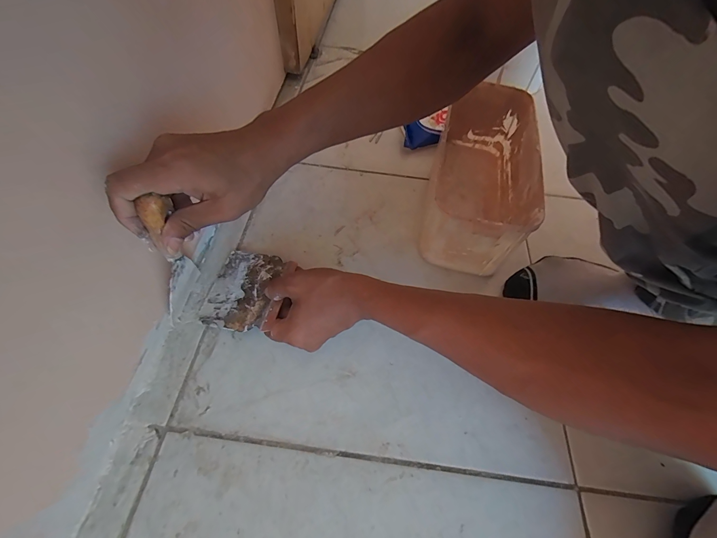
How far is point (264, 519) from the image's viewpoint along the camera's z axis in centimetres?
27.9

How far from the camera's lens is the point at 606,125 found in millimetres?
188

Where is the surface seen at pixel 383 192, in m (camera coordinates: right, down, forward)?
(0.040, -0.121, 0.502)

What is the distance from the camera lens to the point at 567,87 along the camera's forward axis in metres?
0.184

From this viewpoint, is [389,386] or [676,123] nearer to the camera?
[676,123]

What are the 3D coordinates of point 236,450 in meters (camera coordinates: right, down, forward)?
(-0.117, 0.174, 0.307)

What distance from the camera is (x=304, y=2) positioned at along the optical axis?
594mm

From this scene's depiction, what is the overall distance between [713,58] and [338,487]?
0.373 meters

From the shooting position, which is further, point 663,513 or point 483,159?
point 483,159

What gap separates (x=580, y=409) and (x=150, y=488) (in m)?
0.353

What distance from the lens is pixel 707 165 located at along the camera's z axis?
0.557 ft

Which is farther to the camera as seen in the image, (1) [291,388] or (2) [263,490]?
(1) [291,388]

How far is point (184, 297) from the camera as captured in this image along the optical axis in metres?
0.383

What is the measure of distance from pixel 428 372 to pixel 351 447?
11.2 cm

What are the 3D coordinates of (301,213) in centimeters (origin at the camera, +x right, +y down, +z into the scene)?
(-8.4, -8.2, 47.4)

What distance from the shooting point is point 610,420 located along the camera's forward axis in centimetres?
18.0

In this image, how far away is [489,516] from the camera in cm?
29.1

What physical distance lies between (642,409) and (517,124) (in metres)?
0.461

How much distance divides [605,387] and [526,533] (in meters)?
0.196

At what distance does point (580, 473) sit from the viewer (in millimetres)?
315

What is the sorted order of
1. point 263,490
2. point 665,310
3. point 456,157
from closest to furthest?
point 263,490 < point 665,310 < point 456,157

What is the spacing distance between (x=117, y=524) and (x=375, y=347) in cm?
27.7

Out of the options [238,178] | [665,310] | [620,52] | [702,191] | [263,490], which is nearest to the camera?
[620,52]
